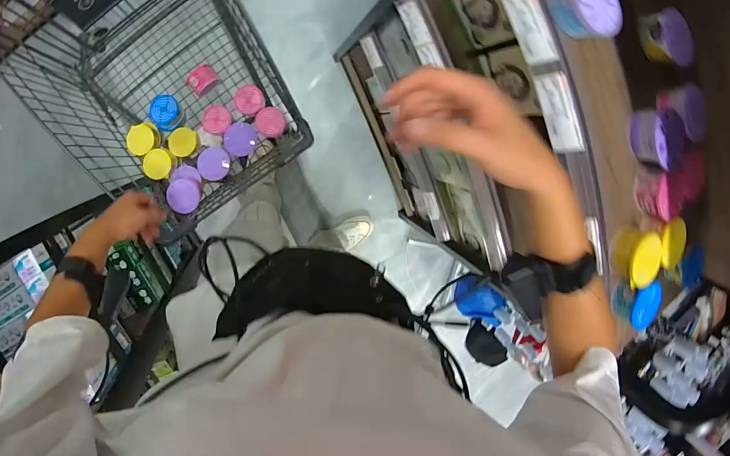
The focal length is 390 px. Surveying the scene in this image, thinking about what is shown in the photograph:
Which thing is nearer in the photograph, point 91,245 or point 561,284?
point 561,284

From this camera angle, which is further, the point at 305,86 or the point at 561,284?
the point at 305,86

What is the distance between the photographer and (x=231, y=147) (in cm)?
82.5

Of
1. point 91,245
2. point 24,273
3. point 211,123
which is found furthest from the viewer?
point 211,123

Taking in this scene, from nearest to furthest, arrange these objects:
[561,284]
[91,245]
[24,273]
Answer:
[561,284], [91,245], [24,273]

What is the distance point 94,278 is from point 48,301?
6.9 centimetres

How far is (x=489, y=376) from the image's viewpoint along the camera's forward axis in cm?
183.8

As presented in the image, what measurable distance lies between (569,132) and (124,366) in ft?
2.675

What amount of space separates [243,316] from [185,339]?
4.34 inches

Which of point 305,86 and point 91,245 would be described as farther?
point 305,86

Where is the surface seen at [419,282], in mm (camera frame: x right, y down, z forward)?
(222, 217, 1563)

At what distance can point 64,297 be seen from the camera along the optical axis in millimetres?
344

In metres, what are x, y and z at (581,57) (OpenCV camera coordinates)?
(0.252, -0.193, 0.368)

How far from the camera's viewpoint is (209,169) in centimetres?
83.1

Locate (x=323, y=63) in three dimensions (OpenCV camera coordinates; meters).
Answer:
(-0.137, -0.584, 1.298)

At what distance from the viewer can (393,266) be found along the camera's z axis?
156.9cm

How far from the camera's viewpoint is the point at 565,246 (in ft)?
1.031

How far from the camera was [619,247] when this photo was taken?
1.455 ft

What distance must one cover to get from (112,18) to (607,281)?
112.1 centimetres

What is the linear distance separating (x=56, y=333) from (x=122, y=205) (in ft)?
0.899

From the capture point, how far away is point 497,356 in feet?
3.636

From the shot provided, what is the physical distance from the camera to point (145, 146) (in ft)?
2.418

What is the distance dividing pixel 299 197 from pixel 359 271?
3.150ft
